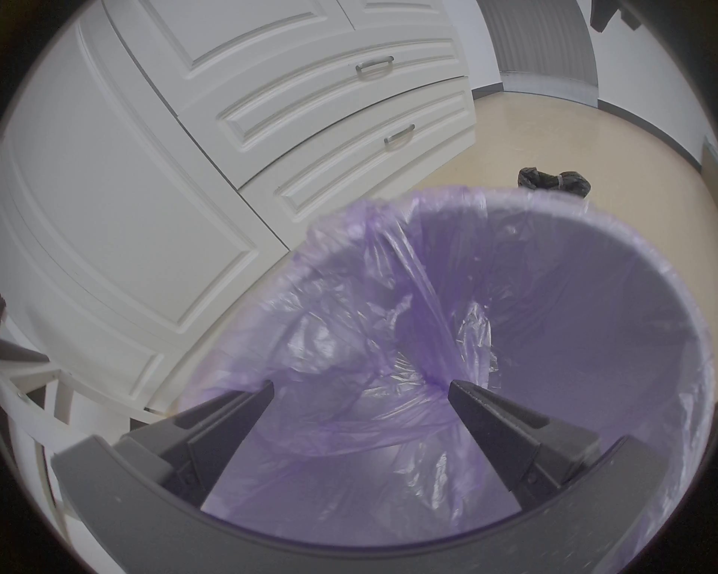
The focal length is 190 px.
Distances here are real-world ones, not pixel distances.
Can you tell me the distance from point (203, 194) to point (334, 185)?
0.904 feet

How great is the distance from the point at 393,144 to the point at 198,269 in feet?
1.794

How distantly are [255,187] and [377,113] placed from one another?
322 millimetres

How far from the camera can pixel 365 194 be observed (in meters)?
0.473

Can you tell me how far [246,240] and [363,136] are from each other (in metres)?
0.353

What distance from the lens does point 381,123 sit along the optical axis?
37.4 centimetres

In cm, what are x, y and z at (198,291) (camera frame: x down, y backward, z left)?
(1.0, -36.0, 36.2)

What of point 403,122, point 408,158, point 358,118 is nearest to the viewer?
point 358,118

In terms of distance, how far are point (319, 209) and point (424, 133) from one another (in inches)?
14.90

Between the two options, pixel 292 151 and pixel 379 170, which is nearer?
pixel 292 151

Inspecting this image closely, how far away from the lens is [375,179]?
458mm

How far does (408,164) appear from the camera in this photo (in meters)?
0.484

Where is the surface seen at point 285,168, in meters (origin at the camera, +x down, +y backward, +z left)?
(-0.237, -0.336, 0.145)

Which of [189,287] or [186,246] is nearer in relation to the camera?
[186,246]

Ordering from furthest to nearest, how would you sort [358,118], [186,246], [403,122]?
[403,122] → [358,118] → [186,246]

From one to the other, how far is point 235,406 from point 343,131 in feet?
1.569

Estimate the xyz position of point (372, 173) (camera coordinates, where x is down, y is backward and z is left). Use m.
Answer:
(-0.287, -0.443, -0.036)

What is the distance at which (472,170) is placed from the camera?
1.571 ft

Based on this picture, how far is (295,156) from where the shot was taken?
1.089ft

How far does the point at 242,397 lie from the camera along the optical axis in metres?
0.069

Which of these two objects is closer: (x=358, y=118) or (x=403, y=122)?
(x=358, y=118)

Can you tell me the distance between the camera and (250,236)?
0.373 meters

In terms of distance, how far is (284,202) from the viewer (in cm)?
37.5
